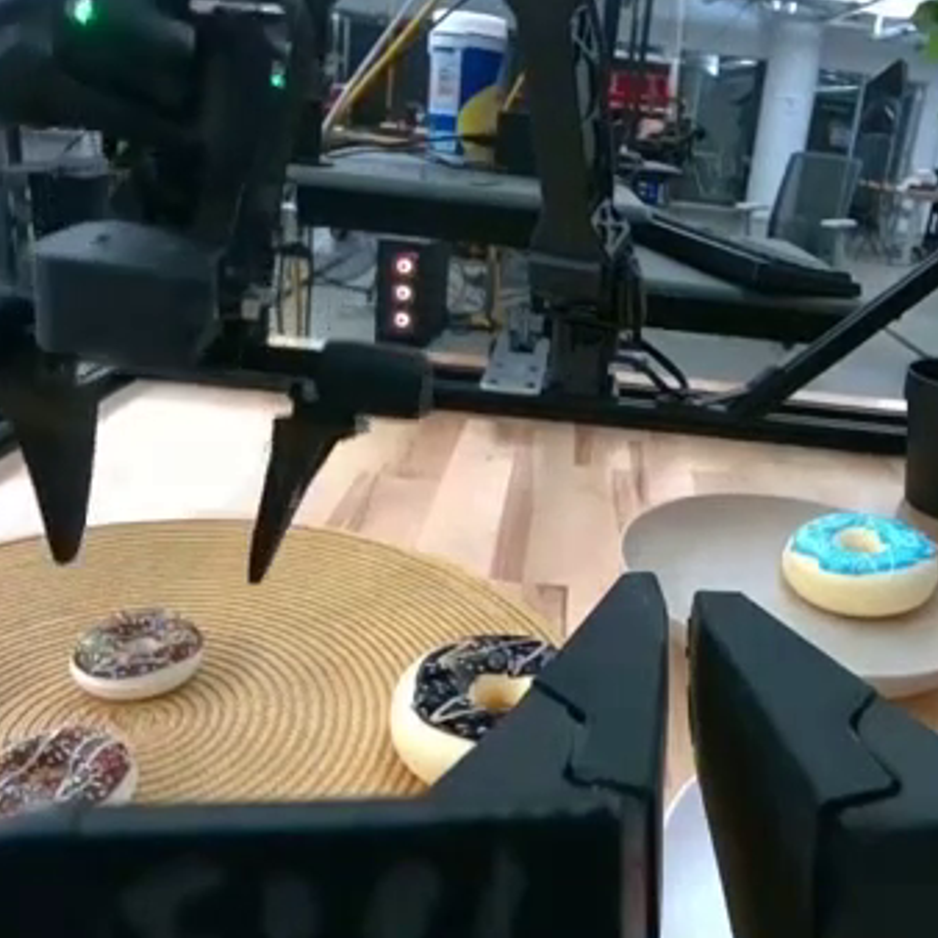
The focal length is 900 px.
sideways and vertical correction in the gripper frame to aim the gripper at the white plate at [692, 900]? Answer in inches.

Right 0.8 inches / down 7.7 inches

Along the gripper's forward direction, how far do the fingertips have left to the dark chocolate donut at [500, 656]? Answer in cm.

22.4 centimeters

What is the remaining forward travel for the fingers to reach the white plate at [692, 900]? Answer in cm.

14.4 centimeters

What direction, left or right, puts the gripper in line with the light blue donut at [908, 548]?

Right

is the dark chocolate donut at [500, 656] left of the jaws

Yes

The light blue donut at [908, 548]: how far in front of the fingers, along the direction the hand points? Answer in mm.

358 millimeters

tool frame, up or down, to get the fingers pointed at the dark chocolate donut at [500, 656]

Down

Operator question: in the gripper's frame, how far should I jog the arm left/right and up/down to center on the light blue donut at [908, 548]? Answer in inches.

Right 6.2 inches / down 6.4 inches

